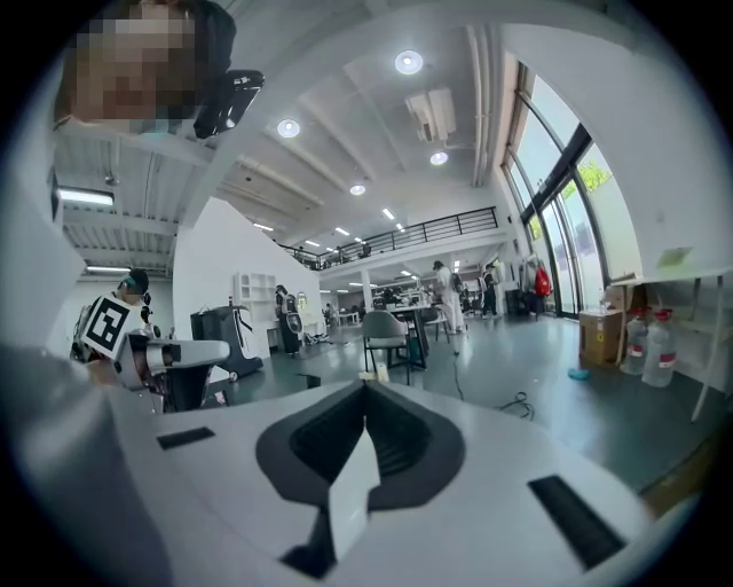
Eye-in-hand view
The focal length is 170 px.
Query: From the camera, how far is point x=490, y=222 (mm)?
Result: In this image, the depth of point x=490, y=222 is roughly 5072 millimeters.
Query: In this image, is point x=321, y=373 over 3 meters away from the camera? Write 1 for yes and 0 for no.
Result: 0
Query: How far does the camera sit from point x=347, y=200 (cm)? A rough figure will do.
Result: The z-distance from the camera to point x=347, y=200 is 707 centimeters.
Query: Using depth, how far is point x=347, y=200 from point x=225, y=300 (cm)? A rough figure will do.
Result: From point x=347, y=200 to point x=225, y=300 it is 628 centimeters.
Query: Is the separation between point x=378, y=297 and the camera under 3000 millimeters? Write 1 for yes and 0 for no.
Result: 0
